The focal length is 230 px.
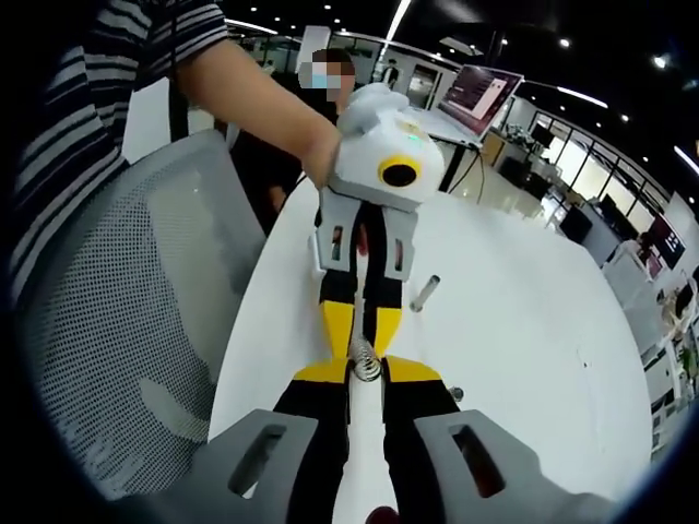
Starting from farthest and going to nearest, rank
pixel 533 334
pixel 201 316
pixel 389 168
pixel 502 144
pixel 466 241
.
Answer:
pixel 502 144 > pixel 466 241 > pixel 533 334 > pixel 201 316 > pixel 389 168

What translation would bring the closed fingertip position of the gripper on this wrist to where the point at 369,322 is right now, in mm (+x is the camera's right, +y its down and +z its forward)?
(4, -15, 40)

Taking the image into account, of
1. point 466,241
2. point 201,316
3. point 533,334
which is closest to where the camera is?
point 201,316

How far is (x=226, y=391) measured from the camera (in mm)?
165

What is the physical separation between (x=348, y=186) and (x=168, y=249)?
178mm

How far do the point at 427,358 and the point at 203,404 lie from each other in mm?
254

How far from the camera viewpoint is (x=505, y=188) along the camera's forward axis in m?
3.414

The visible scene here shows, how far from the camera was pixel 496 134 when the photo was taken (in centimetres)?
355.7

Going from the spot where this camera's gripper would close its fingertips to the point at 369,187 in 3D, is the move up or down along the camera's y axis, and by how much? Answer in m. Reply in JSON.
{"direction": "up", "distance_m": 0.113}

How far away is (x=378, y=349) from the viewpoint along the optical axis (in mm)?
154

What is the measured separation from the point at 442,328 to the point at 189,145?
360 millimetres

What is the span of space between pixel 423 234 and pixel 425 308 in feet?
0.538

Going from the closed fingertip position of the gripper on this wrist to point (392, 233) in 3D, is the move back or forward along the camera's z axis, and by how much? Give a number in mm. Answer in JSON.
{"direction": "forward", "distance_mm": 56}

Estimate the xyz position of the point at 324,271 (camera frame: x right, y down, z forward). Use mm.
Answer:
(-23, 9, 158)

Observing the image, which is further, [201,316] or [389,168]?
[201,316]

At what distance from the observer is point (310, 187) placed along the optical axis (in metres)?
0.443

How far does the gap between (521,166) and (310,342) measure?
5.037 meters

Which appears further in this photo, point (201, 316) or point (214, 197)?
point (214, 197)

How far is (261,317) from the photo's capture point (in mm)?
232

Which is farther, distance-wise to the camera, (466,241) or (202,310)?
(466,241)

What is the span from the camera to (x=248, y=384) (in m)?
0.176

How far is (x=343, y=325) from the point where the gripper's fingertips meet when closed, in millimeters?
33

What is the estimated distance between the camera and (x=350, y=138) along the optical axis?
14.8 cm

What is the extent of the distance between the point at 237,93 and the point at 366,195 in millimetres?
193

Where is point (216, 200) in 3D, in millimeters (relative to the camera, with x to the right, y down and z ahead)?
(-163, -67, 224)

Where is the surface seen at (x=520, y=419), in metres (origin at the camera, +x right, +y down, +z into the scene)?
(0.204, 0.204, 0.183)

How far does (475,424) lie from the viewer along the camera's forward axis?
47mm
